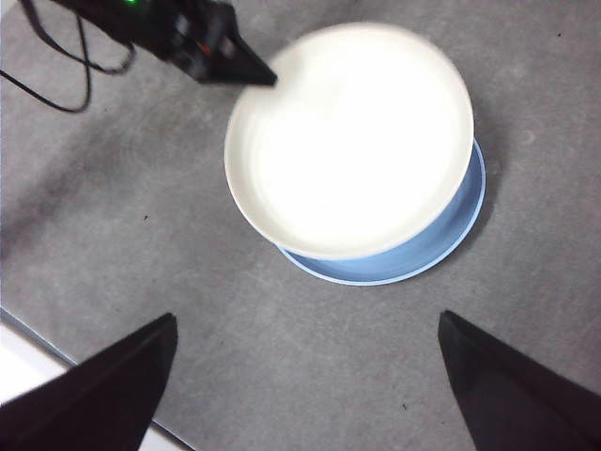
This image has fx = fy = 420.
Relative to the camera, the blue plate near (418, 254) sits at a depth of 0.353 m.
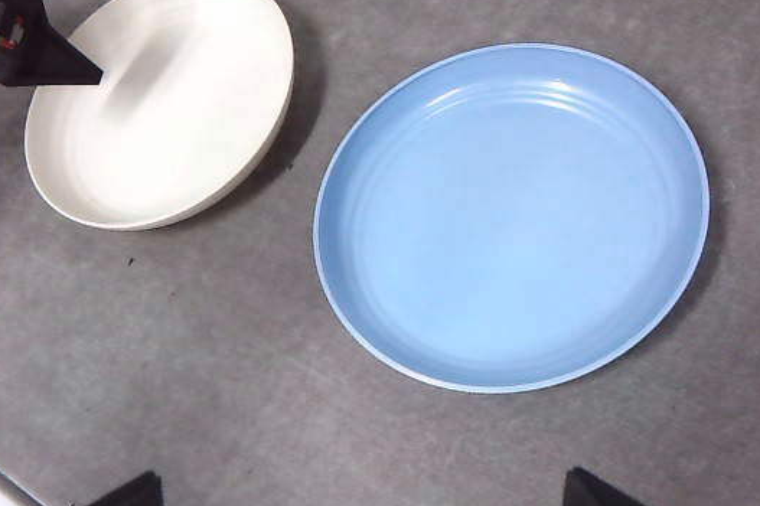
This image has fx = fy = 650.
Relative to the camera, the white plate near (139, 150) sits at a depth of 0.445 m.
